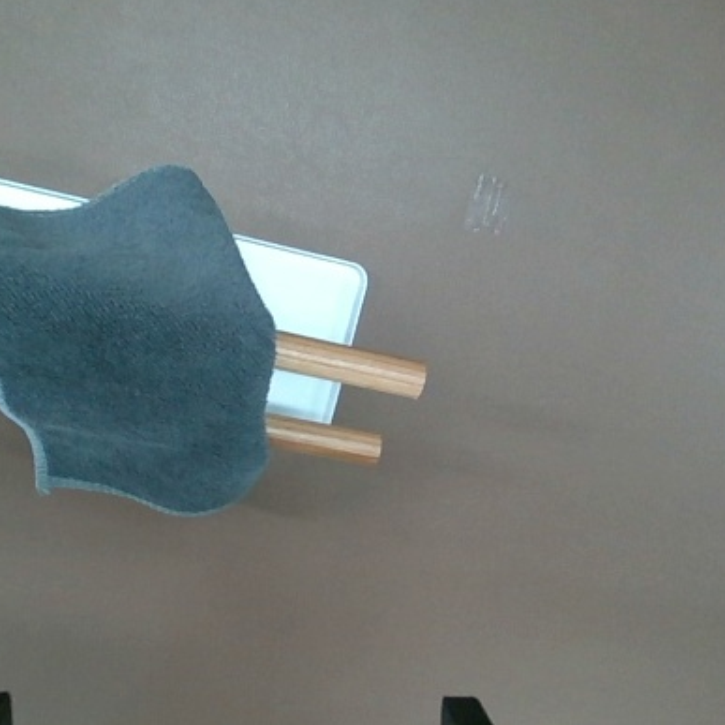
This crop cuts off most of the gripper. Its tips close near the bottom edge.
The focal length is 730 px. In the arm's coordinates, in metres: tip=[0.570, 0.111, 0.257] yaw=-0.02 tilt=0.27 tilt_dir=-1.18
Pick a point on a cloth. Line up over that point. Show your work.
Cloth: at (130, 343)
Going straight down, the gripper lands at: (209, 460)
Offset right in the picture ≈ -0.026 m
Offset up in the picture ≈ 0.058 m
Picture right, in the arm's axes = (cos(yaw), sin(yaw)) = (cos(-0.02), sin(-0.02)) = (1.000, -0.020)
Picture up, in the arm's axes = (-sin(yaw), cos(yaw)) = (0.020, 1.000)
Move = offset right × picture right + offset up × picture up = -0.026 × (1.000, -0.020) + 0.058 × (0.020, 1.000) = (-0.025, 0.059) m
New position = tip + move = (0.570, 0.111) + (-0.025, 0.059) = (0.545, 0.170) m
Distance to move = √((-0.025)² + 0.059²) = 0.064 m
Lined up to begin with (within 0.02 m)? 0.064 ≥ 0.02, so no
